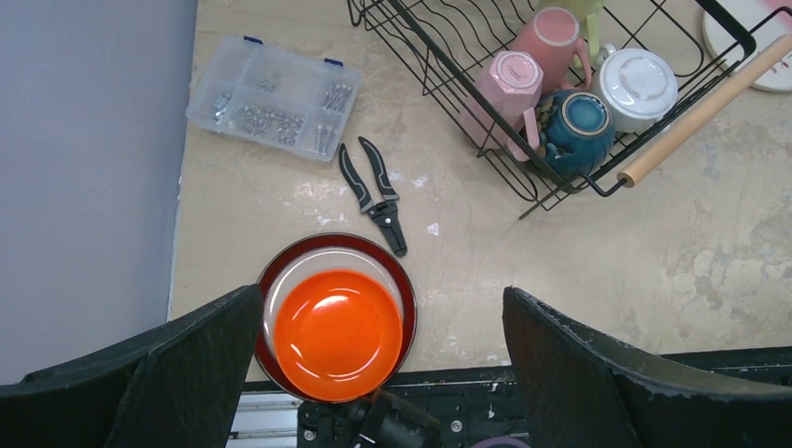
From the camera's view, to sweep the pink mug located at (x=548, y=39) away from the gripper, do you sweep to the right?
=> yes
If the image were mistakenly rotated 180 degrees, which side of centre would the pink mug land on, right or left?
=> left
